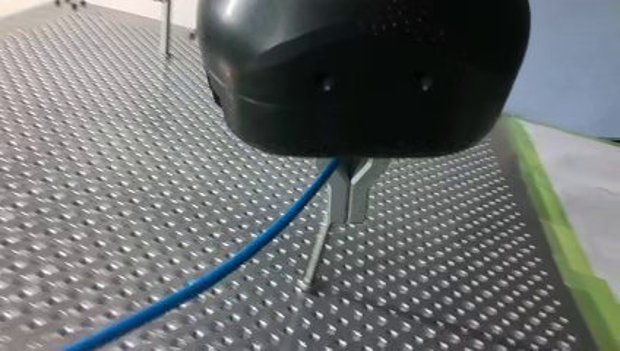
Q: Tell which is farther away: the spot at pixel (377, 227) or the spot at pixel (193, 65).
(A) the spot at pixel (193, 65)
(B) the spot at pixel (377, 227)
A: (A)
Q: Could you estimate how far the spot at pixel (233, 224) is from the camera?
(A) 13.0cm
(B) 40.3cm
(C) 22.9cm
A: (B)
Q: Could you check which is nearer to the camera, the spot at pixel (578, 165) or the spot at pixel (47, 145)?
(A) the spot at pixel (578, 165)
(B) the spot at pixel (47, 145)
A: (B)
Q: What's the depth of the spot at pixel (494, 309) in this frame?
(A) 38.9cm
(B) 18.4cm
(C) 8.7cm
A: (A)
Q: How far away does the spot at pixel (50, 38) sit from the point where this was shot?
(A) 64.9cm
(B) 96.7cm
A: (A)
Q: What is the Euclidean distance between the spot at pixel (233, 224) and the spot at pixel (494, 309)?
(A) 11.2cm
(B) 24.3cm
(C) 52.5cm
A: (B)
